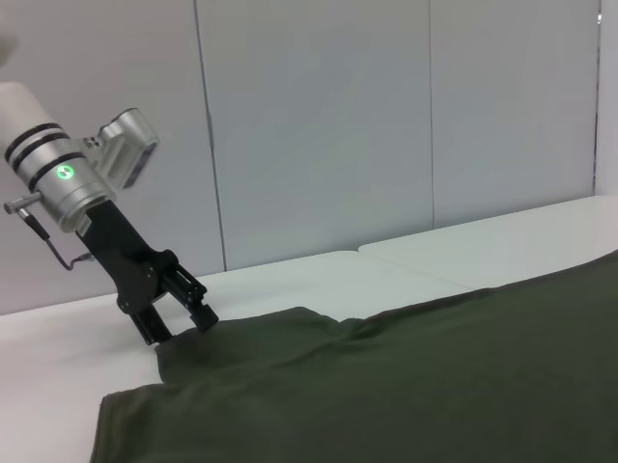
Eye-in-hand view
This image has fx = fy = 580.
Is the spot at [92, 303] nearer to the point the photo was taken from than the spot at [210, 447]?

no

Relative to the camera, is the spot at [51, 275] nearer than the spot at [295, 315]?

no

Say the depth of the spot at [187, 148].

That's 79.5 centimeters.

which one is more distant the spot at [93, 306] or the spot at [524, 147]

That's the spot at [524, 147].

